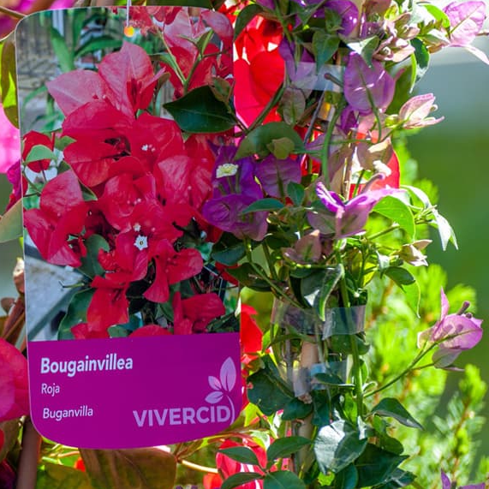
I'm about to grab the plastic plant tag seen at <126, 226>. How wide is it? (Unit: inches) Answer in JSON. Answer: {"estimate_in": 2.4}
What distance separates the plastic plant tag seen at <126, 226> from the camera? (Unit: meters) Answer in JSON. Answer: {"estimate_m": 0.461}
